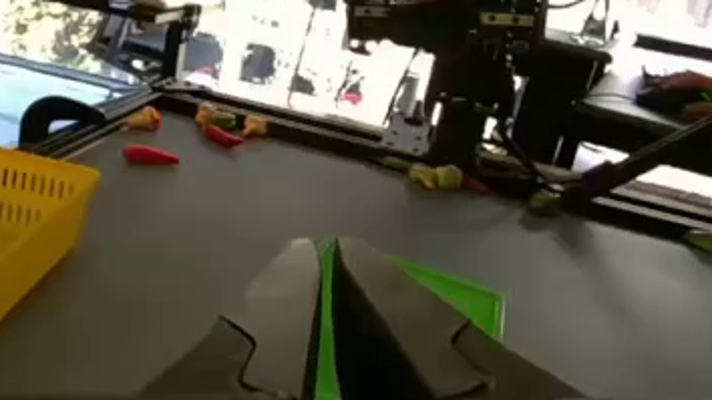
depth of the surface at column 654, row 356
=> About 0.503 metres
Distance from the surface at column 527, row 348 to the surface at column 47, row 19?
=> About 3.489 metres
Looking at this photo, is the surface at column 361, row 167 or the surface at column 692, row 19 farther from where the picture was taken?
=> The surface at column 692, row 19
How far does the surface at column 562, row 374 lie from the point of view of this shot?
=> About 0.451 metres
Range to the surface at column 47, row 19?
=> About 3.270 metres
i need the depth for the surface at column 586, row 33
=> About 1.123 metres
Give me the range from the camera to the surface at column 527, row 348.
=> About 0.470 metres
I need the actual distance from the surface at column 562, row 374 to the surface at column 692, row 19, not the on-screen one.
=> About 3.369 metres
